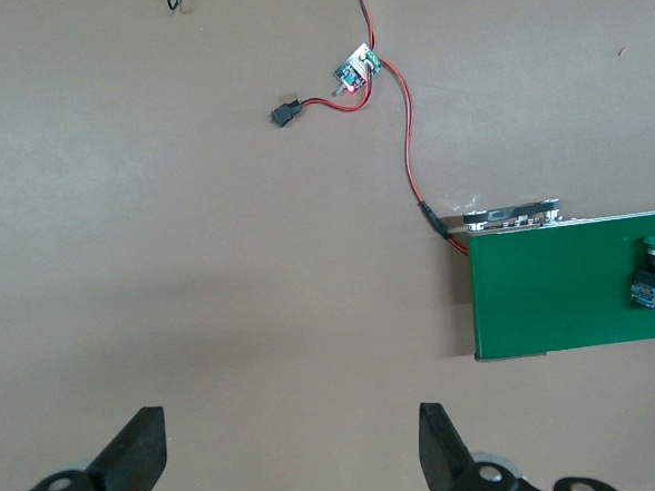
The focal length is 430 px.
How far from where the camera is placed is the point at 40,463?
599mm

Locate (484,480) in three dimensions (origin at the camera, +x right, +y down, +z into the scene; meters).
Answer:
(0.037, 0.056, 0.101)

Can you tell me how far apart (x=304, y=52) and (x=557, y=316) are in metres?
0.436

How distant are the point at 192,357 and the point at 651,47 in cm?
70.1

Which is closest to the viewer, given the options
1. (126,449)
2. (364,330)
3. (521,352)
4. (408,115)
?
(126,449)

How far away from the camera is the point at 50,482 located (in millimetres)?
101

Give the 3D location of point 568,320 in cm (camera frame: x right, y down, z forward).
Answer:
(28.1, 8.7, 50.2)

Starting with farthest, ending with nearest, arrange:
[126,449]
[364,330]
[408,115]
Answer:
[364,330] > [408,115] > [126,449]

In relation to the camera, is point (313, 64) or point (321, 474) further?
point (321, 474)

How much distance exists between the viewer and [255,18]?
20.61 inches

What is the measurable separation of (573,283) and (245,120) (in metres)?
0.436

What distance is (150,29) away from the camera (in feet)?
1.719

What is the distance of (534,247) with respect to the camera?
494 millimetres

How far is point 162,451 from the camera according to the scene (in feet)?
0.479

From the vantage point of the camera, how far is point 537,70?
53.4 centimetres

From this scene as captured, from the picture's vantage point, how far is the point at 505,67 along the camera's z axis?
21.00 inches

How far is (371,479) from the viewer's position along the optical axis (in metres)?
0.606

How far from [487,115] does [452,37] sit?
103 millimetres

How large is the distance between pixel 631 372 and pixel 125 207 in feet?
2.335

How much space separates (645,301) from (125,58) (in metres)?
0.681

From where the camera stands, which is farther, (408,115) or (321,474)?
(321,474)

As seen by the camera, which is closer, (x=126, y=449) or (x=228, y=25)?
(x=126, y=449)

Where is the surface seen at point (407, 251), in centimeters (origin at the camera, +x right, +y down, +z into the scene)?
(10.3, 0.7, 56.3)
